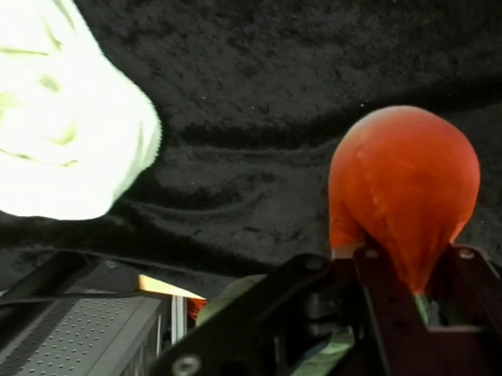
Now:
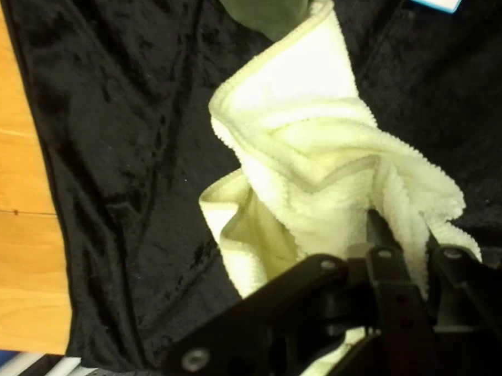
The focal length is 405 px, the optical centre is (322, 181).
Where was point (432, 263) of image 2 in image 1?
on the gripper
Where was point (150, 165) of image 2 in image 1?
out of view
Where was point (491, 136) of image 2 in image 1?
[199, 23]
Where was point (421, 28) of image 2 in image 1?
out of view
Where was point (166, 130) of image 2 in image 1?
out of view
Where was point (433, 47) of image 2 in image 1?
out of view
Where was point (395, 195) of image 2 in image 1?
out of view
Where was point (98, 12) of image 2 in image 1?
out of view
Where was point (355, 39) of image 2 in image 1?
out of view
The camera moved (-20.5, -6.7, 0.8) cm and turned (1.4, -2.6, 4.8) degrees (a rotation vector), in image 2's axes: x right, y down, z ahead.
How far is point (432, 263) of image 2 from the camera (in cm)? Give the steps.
Match in image 1: it moves with the camera, so can't triangulate
Estimated depth ≈ 12.8 cm
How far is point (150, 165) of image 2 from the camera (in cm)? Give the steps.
Match in image 1: out of view, so can't triangulate
Estimated depth ≈ 31.2 cm
